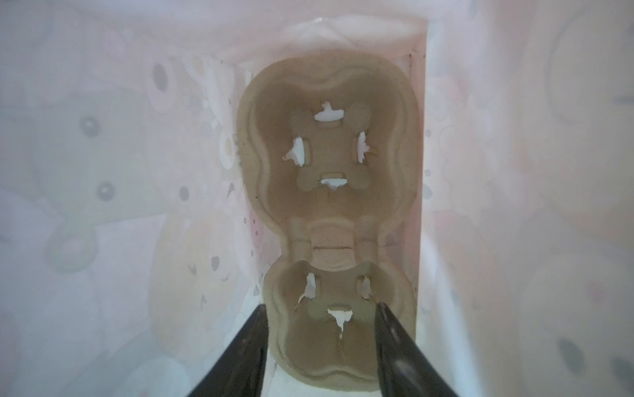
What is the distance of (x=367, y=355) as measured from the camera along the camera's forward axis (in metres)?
0.147

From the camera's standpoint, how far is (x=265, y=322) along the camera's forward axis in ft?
0.321

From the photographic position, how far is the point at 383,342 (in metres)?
0.072

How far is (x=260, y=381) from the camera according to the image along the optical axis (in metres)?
0.092

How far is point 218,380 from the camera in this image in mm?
61

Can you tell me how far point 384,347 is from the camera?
71 millimetres

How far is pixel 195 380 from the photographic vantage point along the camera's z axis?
0.118 m

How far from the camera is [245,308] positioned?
16.1cm
